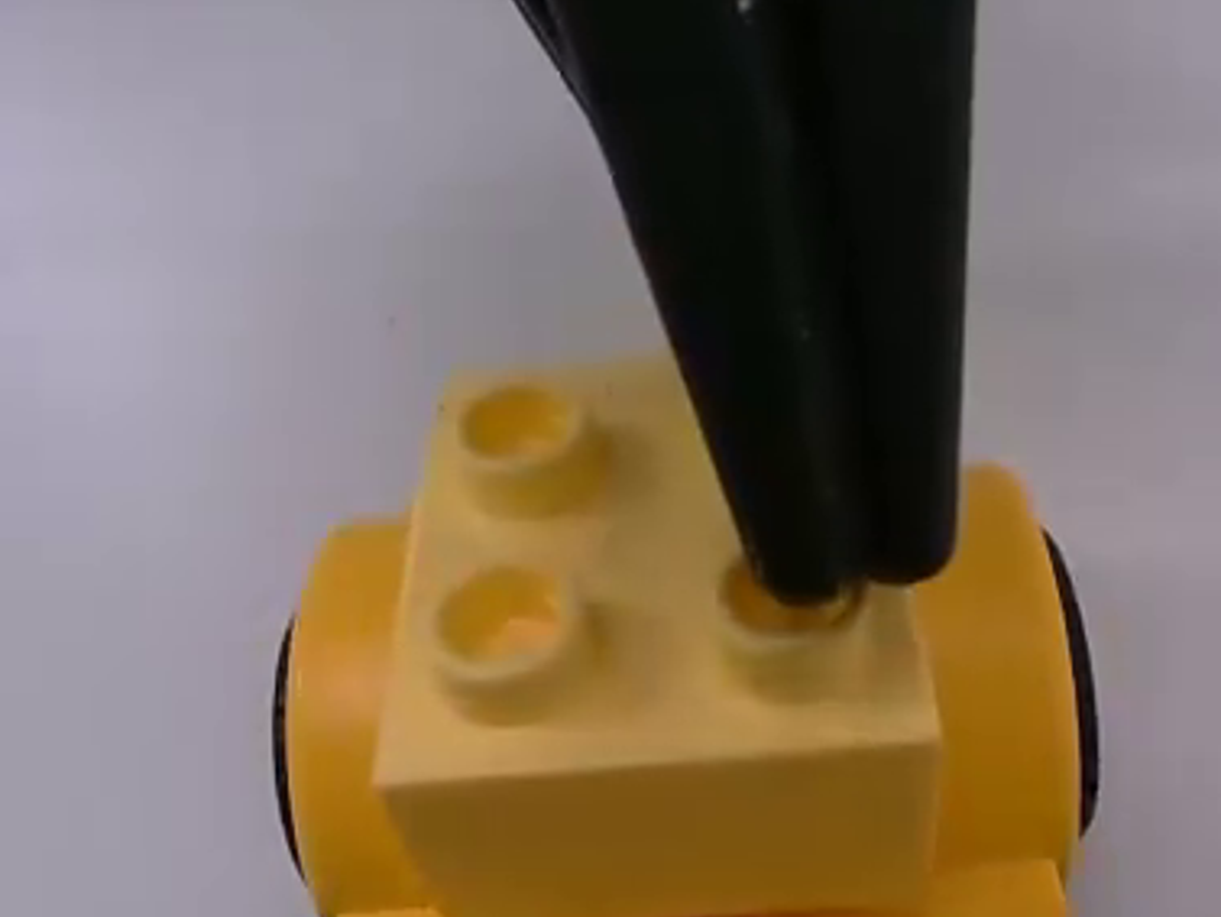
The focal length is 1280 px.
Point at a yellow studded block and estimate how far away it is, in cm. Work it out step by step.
Position in the image: (626, 740)
Edges: (389, 659), (916, 627)
Span in the image = √((916 − 389)² + (659 − 627)²) = 528 px
Actual span ≈ 3.2 cm
Distance = focal length × actual span ÷ span in the image = 1280 × 3.2 ÷ 528 = 7.8 cm
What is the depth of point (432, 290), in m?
0.164
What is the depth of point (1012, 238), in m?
0.159
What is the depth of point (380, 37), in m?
0.203
